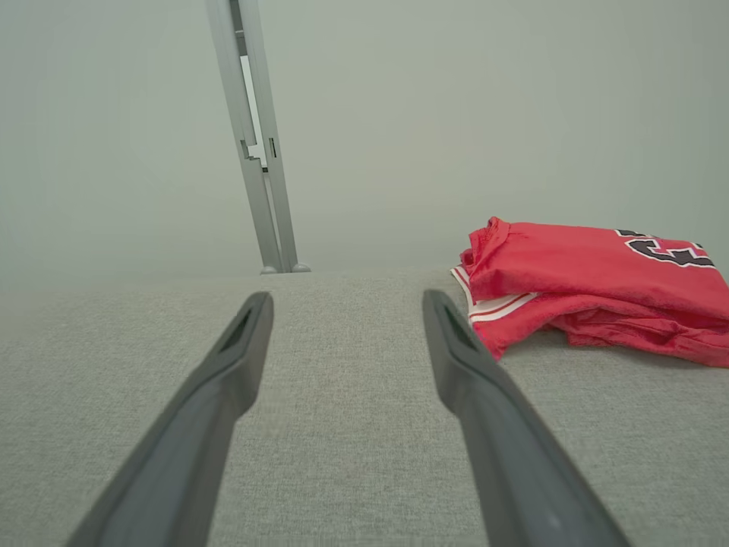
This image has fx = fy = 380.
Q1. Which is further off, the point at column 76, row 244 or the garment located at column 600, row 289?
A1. The more distant is the point at column 76, row 244.

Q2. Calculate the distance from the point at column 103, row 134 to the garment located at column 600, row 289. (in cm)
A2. I'd say 82.3 cm.

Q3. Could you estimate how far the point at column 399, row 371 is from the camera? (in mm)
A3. It's about 297 mm away.

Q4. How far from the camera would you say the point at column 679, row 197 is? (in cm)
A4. Maybe 72.8 cm.

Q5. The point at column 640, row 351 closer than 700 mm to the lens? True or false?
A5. true

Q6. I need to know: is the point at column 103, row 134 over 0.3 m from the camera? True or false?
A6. true

